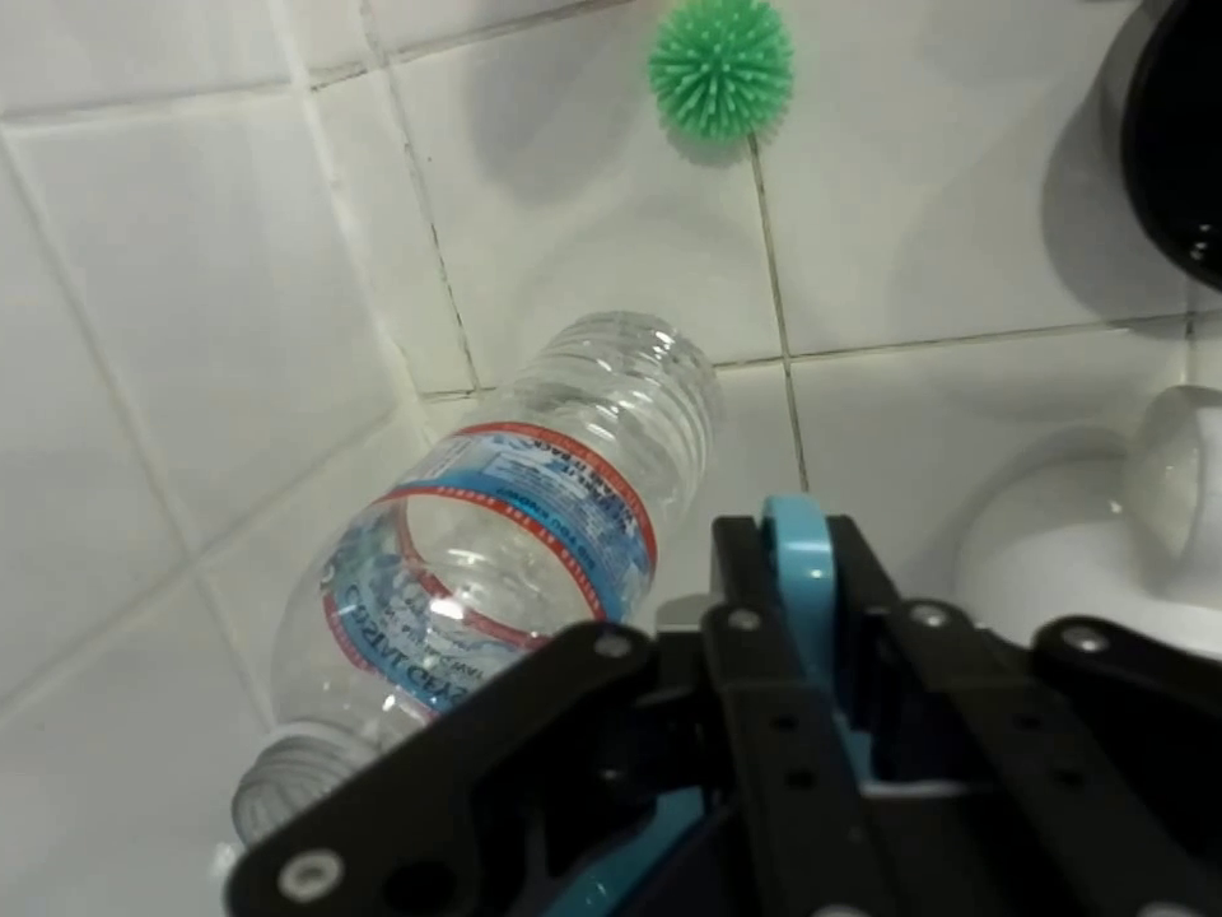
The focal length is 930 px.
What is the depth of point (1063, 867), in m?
0.075
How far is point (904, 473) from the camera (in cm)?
30.1
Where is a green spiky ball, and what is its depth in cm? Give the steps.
Pixel: (721, 59)
Edges: (648, 70), (791, 70)
Span in the image = 791 − 648 = 143 px
Physical span ≈ 3.7 cm
Distance = focal length × physical span ÷ span in the image = 930 × 3.7 ÷ 143 = 24.1 cm
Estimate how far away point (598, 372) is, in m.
0.254
